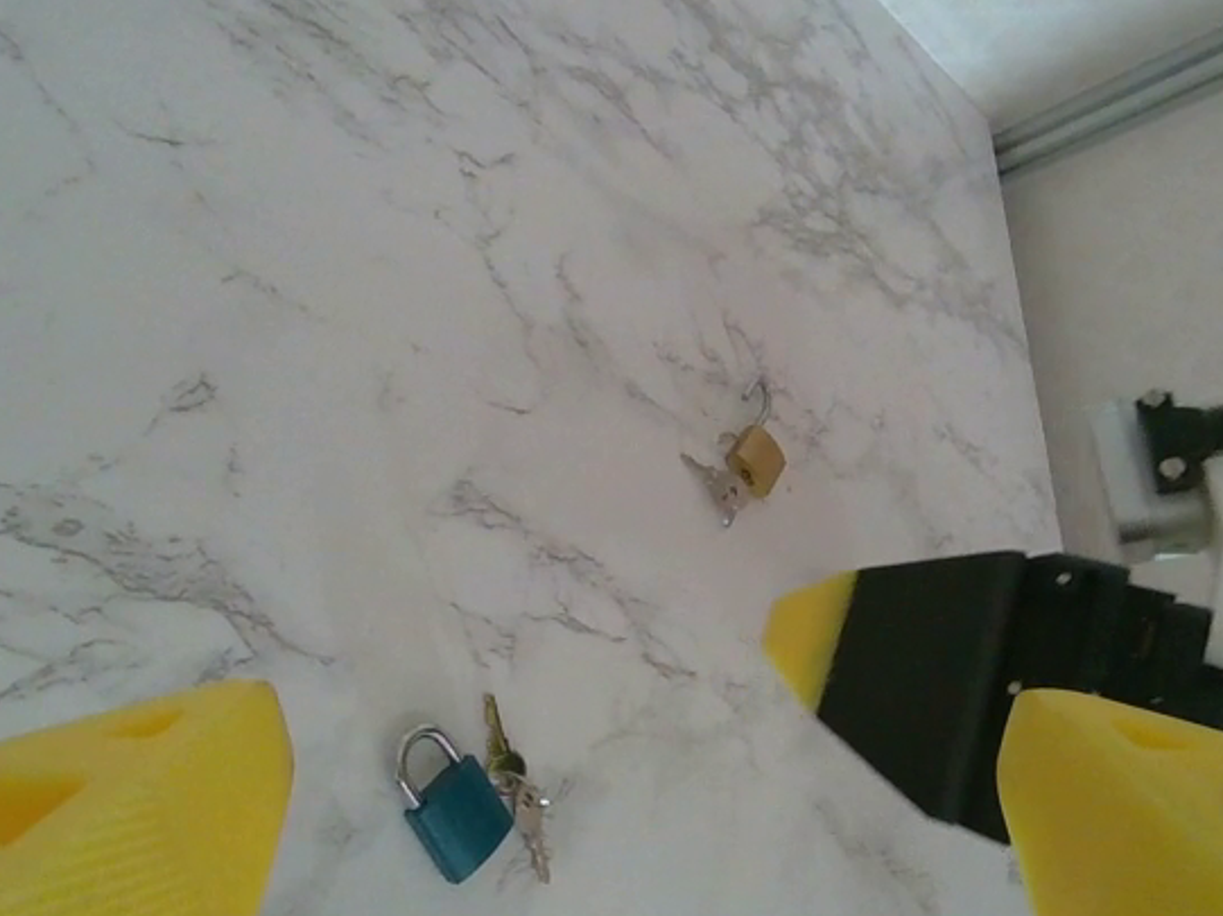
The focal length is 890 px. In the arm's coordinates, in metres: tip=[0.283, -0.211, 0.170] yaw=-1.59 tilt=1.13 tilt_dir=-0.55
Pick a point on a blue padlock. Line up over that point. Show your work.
Blue padlock: at (455, 806)
Spot straight below the gripper: (125, 759)
Error right in the image ≈ 0.083 m
Error up in the image ≈ -0.007 m
Image right, in the arm's axes = (cos(yaw), sin(yaw)) = (cos(-1.59), sin(-1.59)) = (-0.019, -1.000)
Image up, in the arm's axes = (-sin(yaw), cos(yaw)) = (1.000, -0.019)
Move = error right × image right + error up × image up = 0.083 × (-0.019, -1.000) + (-0.007) × (1.000, -0.019) = (-0.009, -0.083) m
Target = tip + move = (0.283, -0.211) + (-0.009, -0.083) = (0.274, -0.294) m
Length of the move = √((-0.009)² + (-0.083)²) = 0.083 m
Lined up before moving (within 0.02 m)? 0.083 ≥ 0.02, so no
